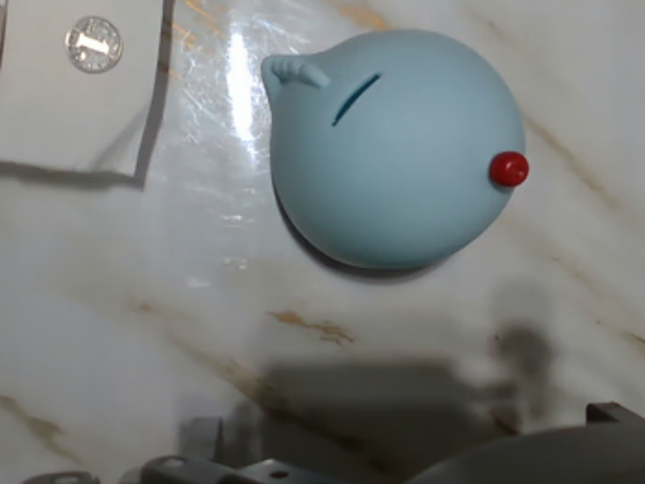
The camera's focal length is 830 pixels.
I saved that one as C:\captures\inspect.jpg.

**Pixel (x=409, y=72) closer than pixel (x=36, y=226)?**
yes

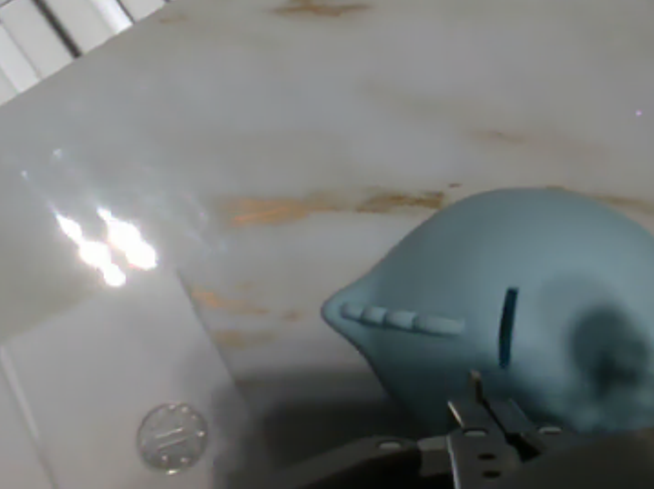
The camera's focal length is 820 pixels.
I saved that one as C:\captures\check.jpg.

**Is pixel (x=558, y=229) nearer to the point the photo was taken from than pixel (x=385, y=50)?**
yes

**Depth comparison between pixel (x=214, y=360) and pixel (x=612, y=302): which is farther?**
pixel (x=214, y=360)

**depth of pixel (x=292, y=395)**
around 14.1 in

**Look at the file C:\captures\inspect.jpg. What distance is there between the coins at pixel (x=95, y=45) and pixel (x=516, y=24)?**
around 8.3 in

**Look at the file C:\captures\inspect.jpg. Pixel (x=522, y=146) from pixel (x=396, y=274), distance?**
around 4.5 in

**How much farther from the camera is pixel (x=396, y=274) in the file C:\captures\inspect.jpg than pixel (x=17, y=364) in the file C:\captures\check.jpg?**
5.6 in

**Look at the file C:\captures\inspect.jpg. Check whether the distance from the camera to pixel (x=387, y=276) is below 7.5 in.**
no

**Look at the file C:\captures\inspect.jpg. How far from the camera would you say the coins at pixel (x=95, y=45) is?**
around 14.5 in

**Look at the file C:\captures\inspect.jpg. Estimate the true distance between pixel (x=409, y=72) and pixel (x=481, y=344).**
around 6.6 in

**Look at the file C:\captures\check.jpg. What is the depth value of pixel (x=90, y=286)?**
around 13.7 in

